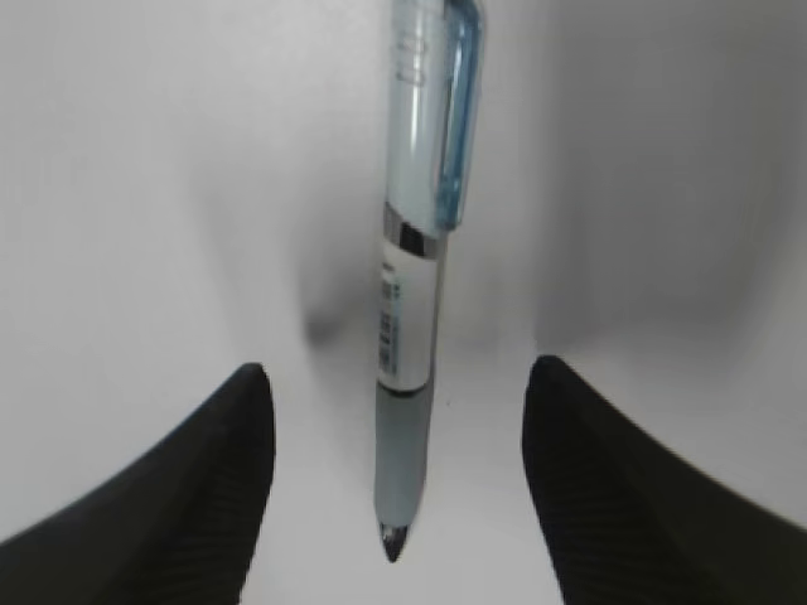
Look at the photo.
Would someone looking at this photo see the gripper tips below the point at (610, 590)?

No

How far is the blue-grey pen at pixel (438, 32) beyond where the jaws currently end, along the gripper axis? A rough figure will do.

1 centimeter

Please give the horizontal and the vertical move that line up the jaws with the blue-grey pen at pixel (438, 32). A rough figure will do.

Right 1 centimeter / up 7 centimeters

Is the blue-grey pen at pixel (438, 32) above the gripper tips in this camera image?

Yes

